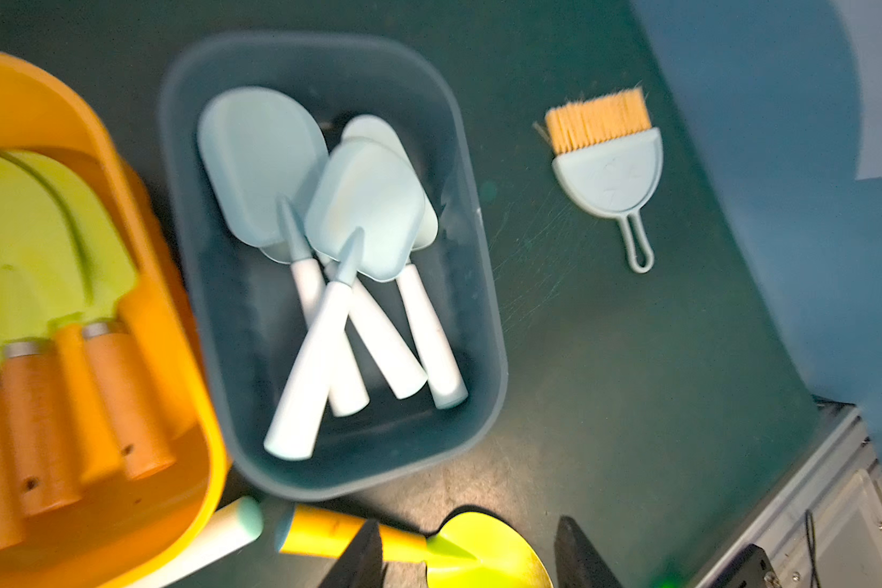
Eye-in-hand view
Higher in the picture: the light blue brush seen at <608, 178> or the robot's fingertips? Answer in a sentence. In the picture, the light blue brush seen at <608, 178> appears higher than the robot's fingertips.
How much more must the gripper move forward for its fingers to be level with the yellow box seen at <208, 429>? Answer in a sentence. In the gripper's forward direction, the gap from the tips to the yellow box seen at <208, 429> measures 2.8 in.
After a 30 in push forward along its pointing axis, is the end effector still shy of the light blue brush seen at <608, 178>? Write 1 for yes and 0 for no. 0
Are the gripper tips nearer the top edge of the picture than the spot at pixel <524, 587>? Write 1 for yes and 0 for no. 1.
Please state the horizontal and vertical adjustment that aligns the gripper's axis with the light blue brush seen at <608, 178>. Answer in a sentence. To line the gripper up with the light blue brush seen at <608, 178>, it should move 5.0 in right and 1.7 in up.
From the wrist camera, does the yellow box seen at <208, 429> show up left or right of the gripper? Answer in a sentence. For alignment with the yellow box seen at <208, 429>, the direction of travel is left.
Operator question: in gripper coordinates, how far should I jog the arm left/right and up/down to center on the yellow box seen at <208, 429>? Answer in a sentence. The alignment correction needed for the yellow box seen at <208, 429> in the tool frame is 5.0 in left and 1.5 in down.
